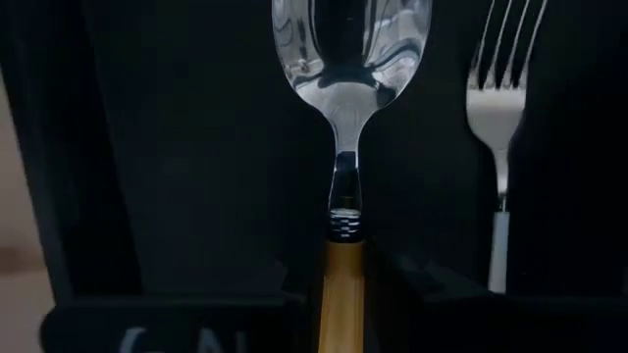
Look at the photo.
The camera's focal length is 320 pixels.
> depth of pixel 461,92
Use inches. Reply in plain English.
Looking through the camera, pixel 461,92 is about 4.9 in away.
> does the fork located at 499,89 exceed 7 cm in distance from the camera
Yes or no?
Yes.
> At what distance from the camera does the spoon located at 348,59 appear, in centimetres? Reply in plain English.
From the lens, the spoon located at 348,59 is about 9.0 cm away.
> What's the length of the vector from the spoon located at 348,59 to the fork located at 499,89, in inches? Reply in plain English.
The real-world distance between the spoon located at 348,59 and the fork located at 499,89 is approximately 2.8 in.
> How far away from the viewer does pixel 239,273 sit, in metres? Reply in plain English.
The depth of pixel 239,273 is 0.138 m.
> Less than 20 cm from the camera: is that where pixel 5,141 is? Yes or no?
Yes.
